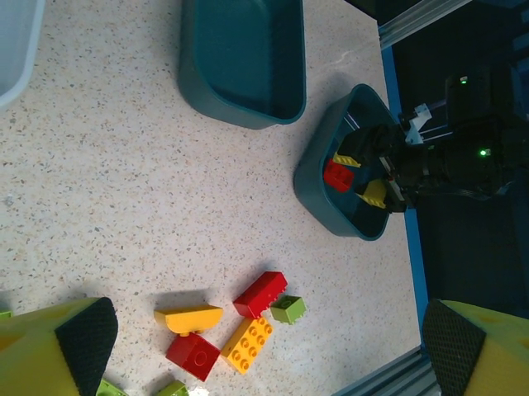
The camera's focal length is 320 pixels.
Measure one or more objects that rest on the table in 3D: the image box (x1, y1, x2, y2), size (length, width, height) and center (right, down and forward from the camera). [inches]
1. yellow toy block: [221, 318, 273, 375]; [2.4, 1.4, 0.9]; [-0.9, 6.6, 14.8] in

